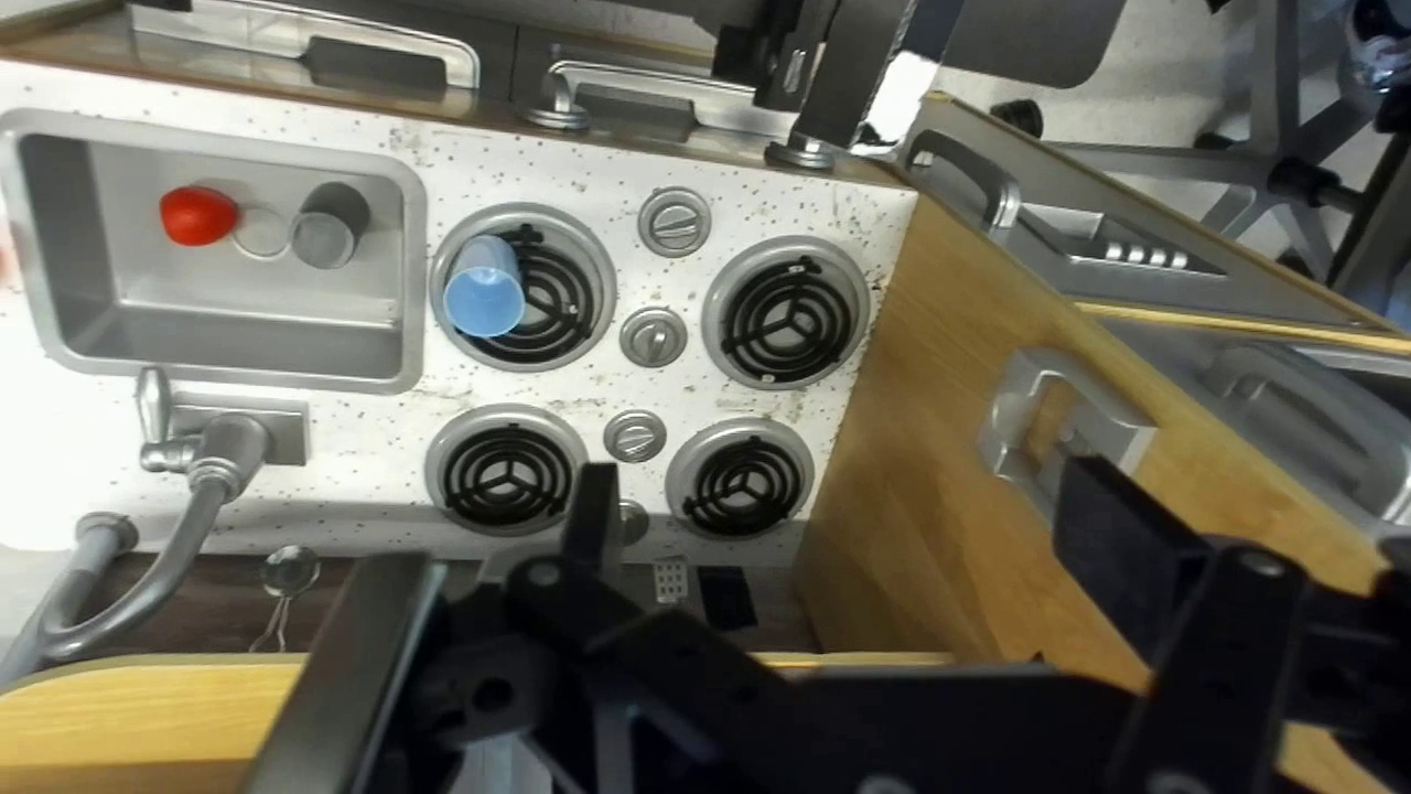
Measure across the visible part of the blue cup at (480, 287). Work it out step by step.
Real size ≈ 4.6 cm
Opposite edges: (443, 294), (518, 280)
Apparent size = sqrt((518 - 443)^2 + (294 - 280)^2) = 76 px
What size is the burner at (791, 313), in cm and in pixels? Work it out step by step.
Real size ≈ 12.9 cm
Opposite edges: (703, 313), (868, 313)
Apparent size = 868 - 703 = 165 px
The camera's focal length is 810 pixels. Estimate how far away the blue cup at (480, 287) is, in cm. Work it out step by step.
Depth = focal length * real size / apparent size = 810 * 4.6 / 76 = 49.0 cm
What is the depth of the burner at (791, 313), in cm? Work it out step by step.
Depth = focal length * real size / apparent size = 810 * 12.9 / 165 = 63.3 cm
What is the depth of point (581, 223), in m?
0.564
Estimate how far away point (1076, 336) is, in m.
0.423
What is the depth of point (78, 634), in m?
0.456
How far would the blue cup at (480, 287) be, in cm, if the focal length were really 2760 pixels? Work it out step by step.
Depth = focal length * real size / apparent size = 2760 * 4.6 / 76 = 167.1 cm
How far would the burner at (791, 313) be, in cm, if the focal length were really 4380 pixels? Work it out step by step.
Depth = focal length * real size / apparent size = 4380 * 12.9 / 165 = 342.4 cm
